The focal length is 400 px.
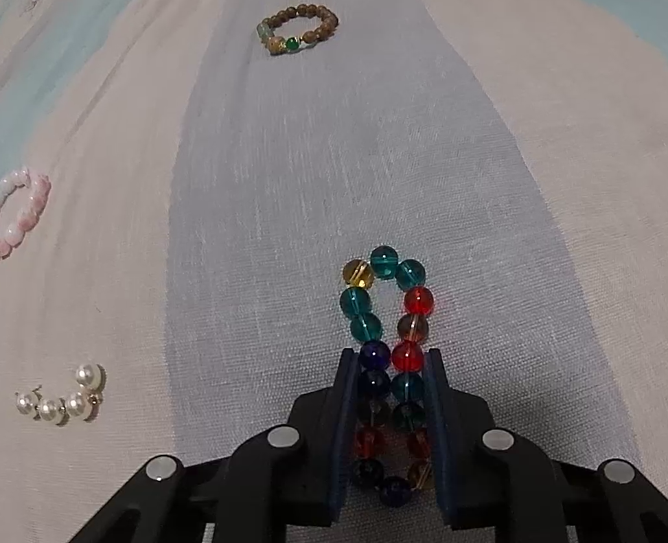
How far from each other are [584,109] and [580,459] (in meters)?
0.160

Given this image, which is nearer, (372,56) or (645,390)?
(645,390)

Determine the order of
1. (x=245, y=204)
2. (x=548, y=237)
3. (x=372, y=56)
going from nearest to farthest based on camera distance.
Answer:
(x=548, y=237) → (x=245, y=204) → (x=372, y=56)

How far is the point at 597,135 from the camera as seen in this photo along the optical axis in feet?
0.486

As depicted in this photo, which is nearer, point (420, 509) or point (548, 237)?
point (420, 509)

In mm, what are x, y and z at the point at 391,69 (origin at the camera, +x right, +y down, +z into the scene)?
(26, -104, 185)

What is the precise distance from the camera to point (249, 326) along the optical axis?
133 mm

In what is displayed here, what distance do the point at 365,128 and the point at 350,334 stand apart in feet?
0.300

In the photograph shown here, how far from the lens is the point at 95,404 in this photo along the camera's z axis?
127 millimetres

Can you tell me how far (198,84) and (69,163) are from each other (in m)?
0.092

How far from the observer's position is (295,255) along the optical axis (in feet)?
0.466

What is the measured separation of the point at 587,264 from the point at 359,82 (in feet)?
0.446

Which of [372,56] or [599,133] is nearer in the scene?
[599,133]

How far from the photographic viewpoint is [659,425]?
0.305 feet

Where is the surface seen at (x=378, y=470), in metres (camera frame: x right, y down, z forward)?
(0.011, 0.056, 0.103)

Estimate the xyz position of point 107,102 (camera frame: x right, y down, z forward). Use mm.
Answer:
(-158, -111, 223)

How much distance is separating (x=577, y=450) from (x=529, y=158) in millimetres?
115

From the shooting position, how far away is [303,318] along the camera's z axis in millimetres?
131

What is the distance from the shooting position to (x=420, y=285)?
0.128 meters

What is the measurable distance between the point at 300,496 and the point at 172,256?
113 millimetres

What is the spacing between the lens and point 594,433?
9.8 centimetres

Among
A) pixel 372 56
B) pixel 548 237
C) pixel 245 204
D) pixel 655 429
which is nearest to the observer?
pixel 655 429

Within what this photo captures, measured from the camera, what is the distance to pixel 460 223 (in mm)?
138
